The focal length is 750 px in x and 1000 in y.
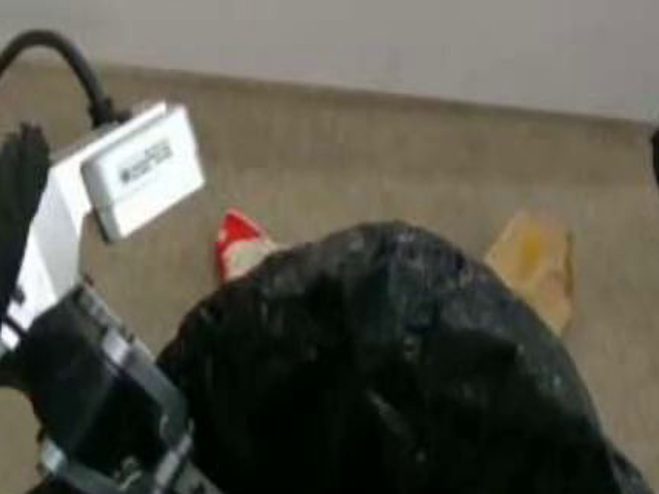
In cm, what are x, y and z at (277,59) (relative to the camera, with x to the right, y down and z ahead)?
(-7.2, -19.9, 103.4)

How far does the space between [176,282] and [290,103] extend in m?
0.347

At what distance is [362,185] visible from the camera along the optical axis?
102.6cm

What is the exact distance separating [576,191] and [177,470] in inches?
42.27

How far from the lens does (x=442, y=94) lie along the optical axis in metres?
1.194

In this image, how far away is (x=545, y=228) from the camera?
0.990 m

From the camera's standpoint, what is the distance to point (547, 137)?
1.307 meters

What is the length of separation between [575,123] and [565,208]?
0.783 ft

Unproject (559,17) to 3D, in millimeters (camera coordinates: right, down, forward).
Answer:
(372, -281, 1208)

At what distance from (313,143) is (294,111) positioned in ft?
0.185

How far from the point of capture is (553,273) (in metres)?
0.947

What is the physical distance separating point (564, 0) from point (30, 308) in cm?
111.1

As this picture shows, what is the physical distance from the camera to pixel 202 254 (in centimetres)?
83.3

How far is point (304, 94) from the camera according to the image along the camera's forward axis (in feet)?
3.592

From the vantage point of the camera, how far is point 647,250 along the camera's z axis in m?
1.210

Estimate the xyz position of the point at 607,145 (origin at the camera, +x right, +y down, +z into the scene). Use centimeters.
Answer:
(50.5, -14.2, 137.7)

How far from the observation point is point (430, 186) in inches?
42.71

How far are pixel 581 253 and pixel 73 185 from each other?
996 millimetres
